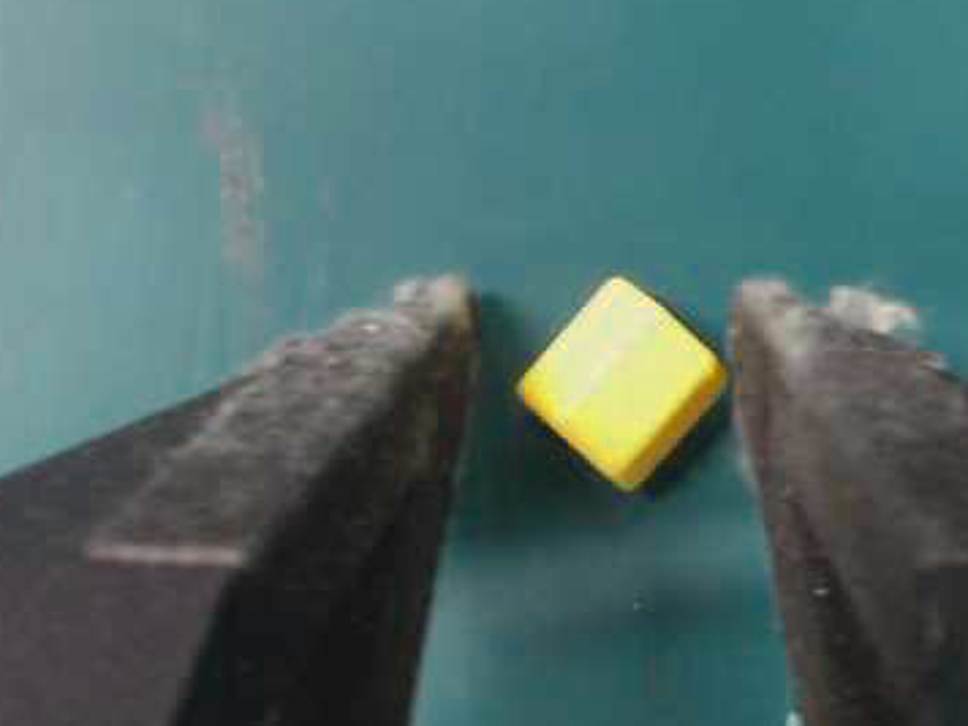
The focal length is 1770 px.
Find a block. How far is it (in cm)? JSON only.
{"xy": [621, 376], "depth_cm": 14.3}
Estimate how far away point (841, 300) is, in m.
0.161
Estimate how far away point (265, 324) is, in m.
0.151
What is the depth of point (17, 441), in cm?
14.8
